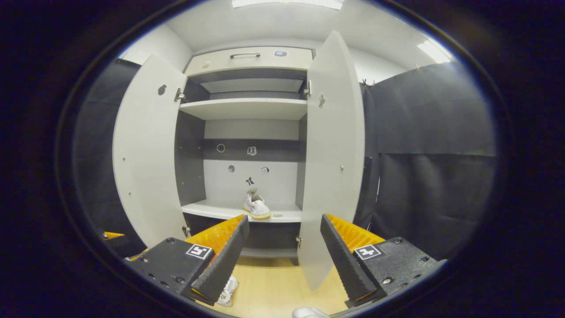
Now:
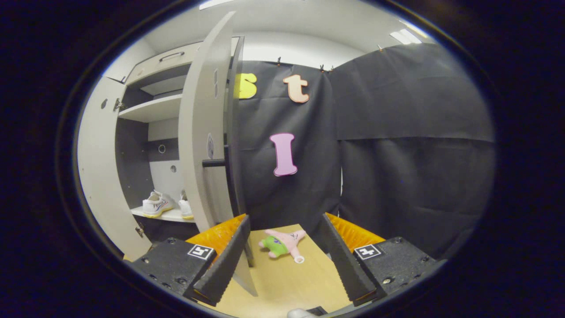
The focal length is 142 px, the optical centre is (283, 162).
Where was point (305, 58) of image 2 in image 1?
hidden
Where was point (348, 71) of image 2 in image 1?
[390, 88]
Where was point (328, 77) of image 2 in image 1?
[370, 92]
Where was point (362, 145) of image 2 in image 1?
[399, 159]
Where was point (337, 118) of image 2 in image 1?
[379, 132]
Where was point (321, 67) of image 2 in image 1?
[364, 81]
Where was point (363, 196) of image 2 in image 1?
[396, 205]
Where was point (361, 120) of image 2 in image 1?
[400, 136]
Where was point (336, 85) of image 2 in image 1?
[378, 100]
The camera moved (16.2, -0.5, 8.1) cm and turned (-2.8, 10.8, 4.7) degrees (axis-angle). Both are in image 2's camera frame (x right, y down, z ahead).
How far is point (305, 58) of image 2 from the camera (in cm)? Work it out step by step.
In image 1: hidden, so can't triangulate
Depth ≈ 94.3 cm
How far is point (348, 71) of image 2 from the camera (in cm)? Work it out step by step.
In image 1: (390, 88)
Lens distortion: too large to triangulate
Depth ≈ 77.8 cm
